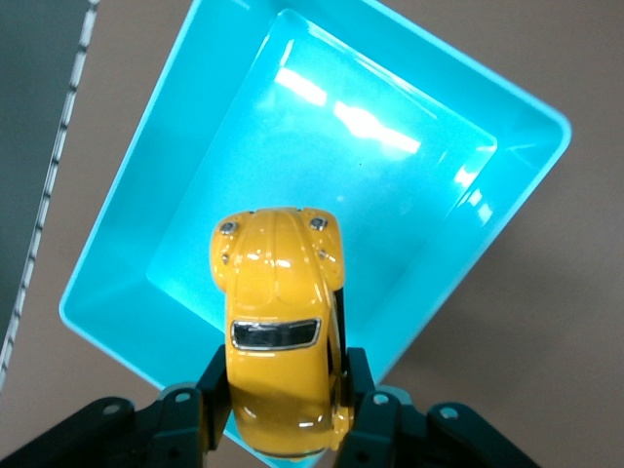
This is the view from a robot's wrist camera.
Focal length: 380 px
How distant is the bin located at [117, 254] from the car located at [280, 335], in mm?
265
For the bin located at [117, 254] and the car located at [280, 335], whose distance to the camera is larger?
bin
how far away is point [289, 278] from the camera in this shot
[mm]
128
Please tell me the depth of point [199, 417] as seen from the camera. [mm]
108
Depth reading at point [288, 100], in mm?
341
